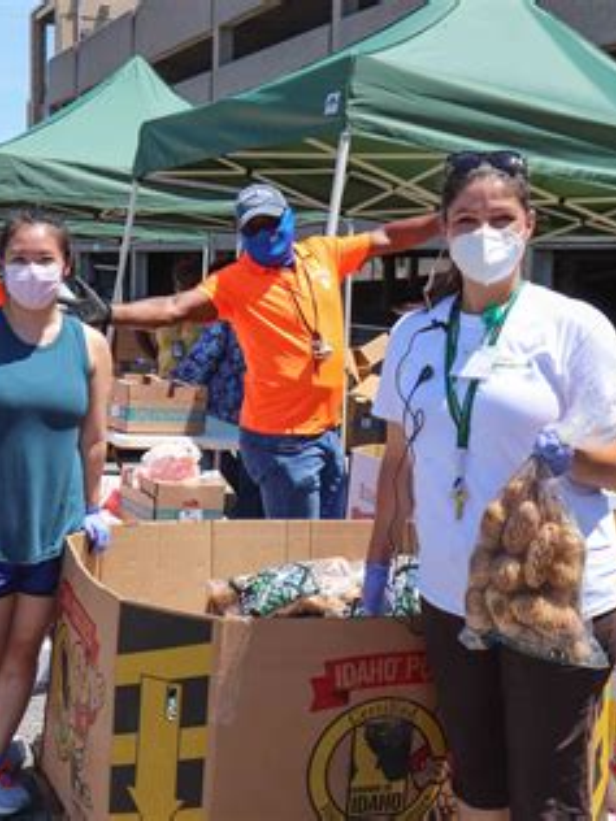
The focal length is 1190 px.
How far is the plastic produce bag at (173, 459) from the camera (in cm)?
619.1
